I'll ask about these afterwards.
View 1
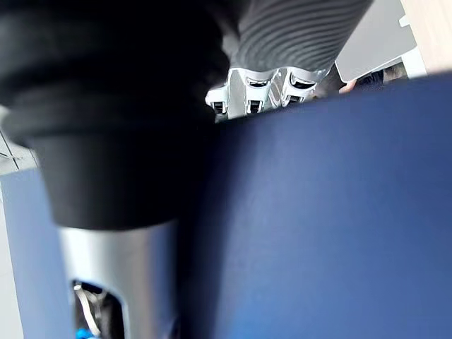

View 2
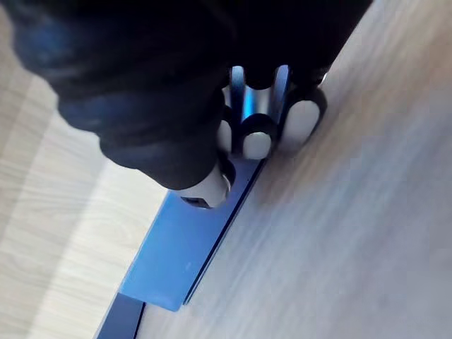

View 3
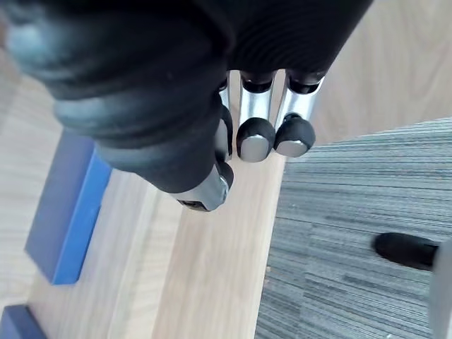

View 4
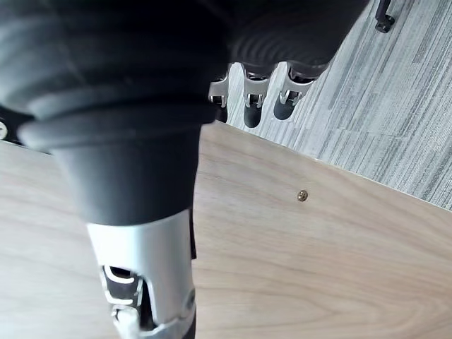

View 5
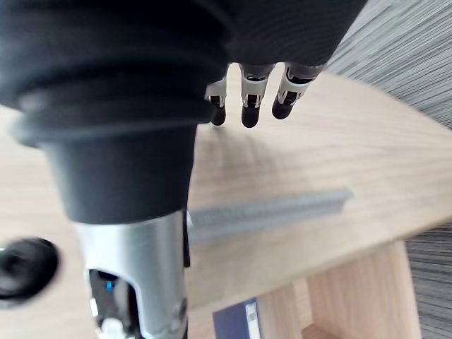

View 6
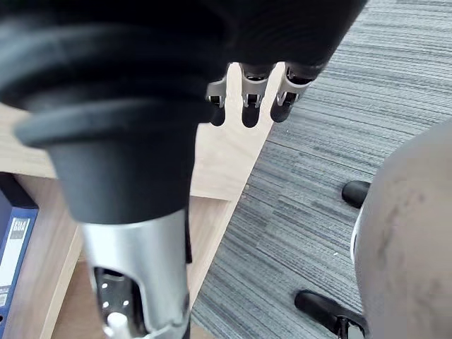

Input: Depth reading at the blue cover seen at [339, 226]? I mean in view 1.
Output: Approximately 2.1 in.
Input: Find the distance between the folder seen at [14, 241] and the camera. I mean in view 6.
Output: Approximately 13.8 in.
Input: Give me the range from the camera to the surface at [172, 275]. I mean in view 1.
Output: Approximately 2.9 in.
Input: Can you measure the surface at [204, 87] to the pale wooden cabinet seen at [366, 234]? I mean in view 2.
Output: Approximately 3.1 in.
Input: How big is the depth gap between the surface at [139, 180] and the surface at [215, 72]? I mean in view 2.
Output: Approximately 10.7 in.
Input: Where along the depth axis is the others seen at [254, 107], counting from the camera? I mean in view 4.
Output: Approximately 6.6 in.
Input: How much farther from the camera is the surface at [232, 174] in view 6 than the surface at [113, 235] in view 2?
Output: 8.9 in.
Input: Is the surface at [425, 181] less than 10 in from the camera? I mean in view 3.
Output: No.
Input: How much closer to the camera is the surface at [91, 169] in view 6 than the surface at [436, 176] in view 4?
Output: 24.0 in.
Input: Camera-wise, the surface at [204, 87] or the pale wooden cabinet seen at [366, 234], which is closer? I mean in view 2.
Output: The surface at [204, 87].
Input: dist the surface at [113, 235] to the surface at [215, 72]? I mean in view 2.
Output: Approximately 14.0 in.
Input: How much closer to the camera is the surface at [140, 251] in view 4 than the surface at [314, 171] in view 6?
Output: 20.6 in.
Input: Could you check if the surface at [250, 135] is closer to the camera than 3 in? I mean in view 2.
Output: No.
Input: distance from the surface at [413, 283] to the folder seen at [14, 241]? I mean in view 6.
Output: Approximately 20.0 in.
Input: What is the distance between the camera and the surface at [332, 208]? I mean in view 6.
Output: Approximately 21.8 in.
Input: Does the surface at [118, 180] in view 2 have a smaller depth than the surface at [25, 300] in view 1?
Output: No.
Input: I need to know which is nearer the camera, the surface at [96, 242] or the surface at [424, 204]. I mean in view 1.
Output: The surface at [424, 204].
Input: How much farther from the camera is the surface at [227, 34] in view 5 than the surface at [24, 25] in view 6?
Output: 0.8 in.
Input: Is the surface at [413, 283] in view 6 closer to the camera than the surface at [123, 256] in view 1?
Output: No.
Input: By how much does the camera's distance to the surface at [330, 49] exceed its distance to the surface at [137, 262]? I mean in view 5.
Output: Approximately 1.0 in.
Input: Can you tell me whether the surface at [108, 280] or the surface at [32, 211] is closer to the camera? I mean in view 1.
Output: The surface at [108, 280].
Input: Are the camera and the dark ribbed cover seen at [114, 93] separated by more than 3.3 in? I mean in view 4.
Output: No.
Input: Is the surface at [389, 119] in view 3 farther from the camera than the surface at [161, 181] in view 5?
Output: Yes.
